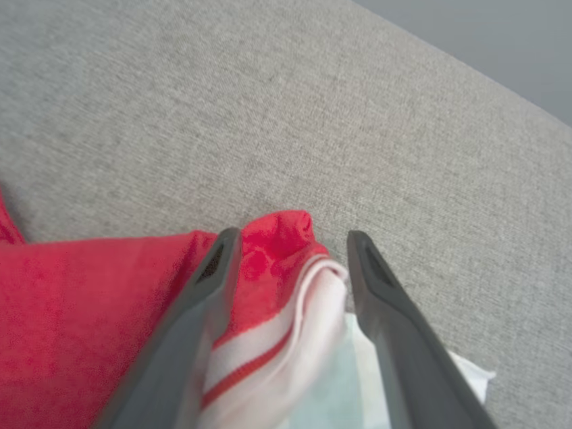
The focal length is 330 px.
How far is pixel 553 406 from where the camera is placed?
13.3cm

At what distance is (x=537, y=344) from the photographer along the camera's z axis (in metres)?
0.137

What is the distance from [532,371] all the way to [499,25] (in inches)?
13.38

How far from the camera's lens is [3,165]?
10.1cm

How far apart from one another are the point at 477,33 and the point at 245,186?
1.191 feet

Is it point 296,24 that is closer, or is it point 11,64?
point 11,64

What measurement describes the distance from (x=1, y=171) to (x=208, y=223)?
6.7 cm

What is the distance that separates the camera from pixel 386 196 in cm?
13.4

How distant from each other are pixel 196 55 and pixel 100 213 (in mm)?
70

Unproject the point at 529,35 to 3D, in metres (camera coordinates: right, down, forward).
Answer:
(0.243, -0.179, 0.322)

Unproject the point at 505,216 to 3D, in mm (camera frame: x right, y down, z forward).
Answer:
(97, 1, 147)

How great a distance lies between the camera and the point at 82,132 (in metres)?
0.110

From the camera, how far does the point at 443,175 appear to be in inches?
5.68

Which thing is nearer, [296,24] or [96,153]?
[96,153]

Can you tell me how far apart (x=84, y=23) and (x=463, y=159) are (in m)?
0.165

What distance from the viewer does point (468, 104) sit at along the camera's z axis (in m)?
0.161

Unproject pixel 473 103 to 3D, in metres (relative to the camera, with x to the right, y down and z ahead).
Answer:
(0.092, -0.055, 0.163)

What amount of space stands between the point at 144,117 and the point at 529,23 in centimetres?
37.8

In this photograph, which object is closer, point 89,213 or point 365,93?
point 89,213

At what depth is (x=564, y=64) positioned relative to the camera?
0.332 m

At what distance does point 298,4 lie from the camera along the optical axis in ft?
0.491
